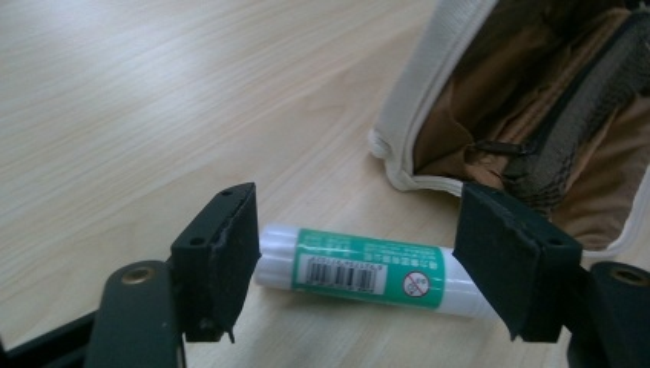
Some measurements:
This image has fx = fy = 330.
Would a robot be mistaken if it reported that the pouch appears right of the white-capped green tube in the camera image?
no

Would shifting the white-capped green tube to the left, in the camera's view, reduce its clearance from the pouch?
no

